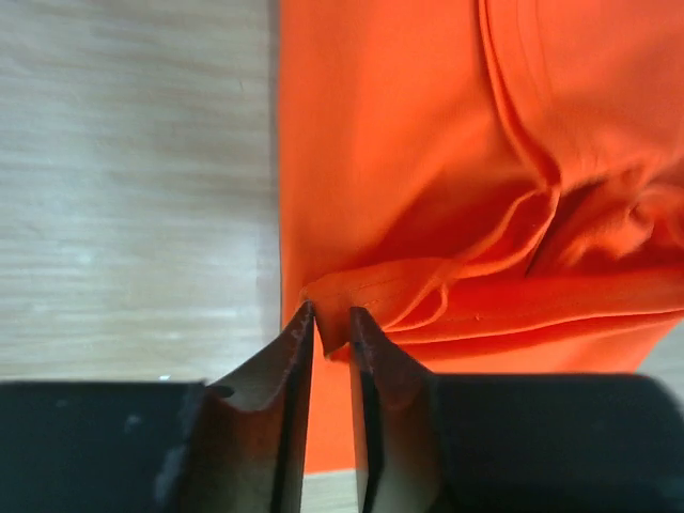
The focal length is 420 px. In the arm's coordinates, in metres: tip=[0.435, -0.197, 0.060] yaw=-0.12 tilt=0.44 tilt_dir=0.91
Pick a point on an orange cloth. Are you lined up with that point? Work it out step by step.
Orange cloth: at (483, 166)
Where the gripper would land: (324, 288)
Offset right in the picture ~ 0.073 m
Offset up in the picture ~ 0.038 m
Picture right, in the arm's axes = (cos(yaw), sin(yaw)) = (cos(-0.12), sin(-0.12)) = (0.993, -0.120)
Picture up, in the arm's axes = (-sin(yaw), cos(yaw)) = (0.120, 0.993)
Move = offset right * picture right + offset up * picture up = 0.073 * (0.993, -0.120) + 0.038 * (0.120, 0.993) = (0.077, 0.029) m
Goal = tip + move = (0.435, -0.197) + (0.077, 0.029) = (0.512, -0.168) m
Length of the move = sqrt(0.077**2 + 0.029**2) = 0.082 m
Lined up (within 0.02 m)? 0.082 >= 0.02, so no
